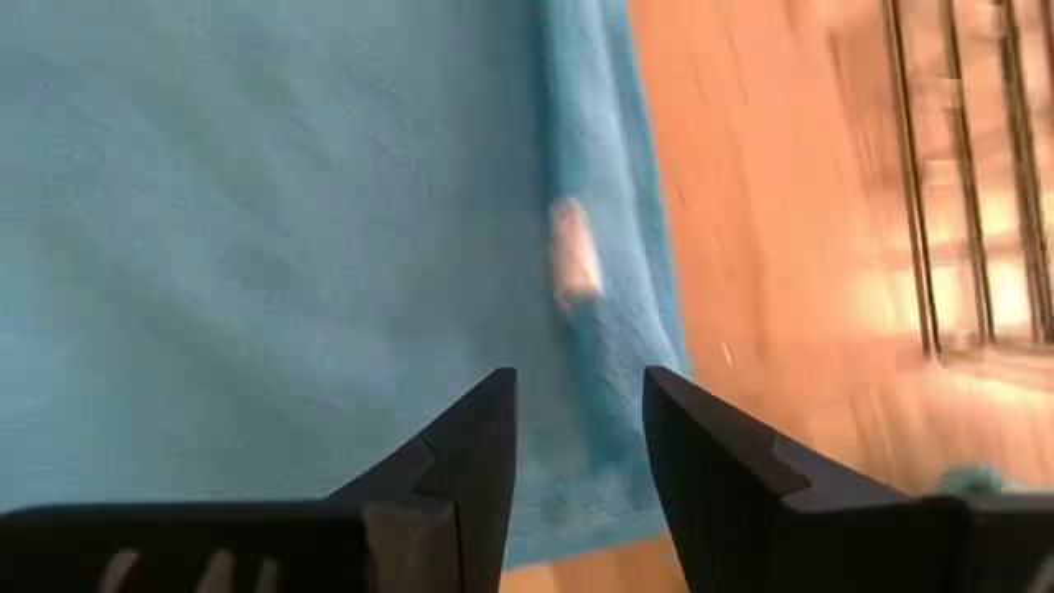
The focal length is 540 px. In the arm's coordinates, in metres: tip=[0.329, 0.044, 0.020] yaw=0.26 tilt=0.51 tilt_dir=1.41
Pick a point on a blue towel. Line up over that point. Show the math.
Blue towel: at (290, 163)
Spot straight below the gripper: (550, 380)
Offset right in the picture ≈ -0.066 m
Offset up in the picture ≈ 0.052 m
Picture right, in the arm's axes = (cos(yaw), sin(yaw)) = (cos(0.26), sin(0.26)) = (0.966, 0.257)
Picture up, in the arm's axes = (-sin(yaw), cos(yaw)) = (-0.257, 0.966)
Move = offset right × picture right + offset up × picture up = -0.066 × (0.966, 0.257) + 0.052 × (-0.257, 0.966) = (-0.077, 0.033) m
New position = tip + move = (0.329, 0.044) + (-0.077, 0.033) = (0.252, 0.077) m
Length of the move = √((-0.077)² + 0.033²) = 0.084 m
Already lined up (within 0.02 m)? 0.084 ≥ 0.02, so no
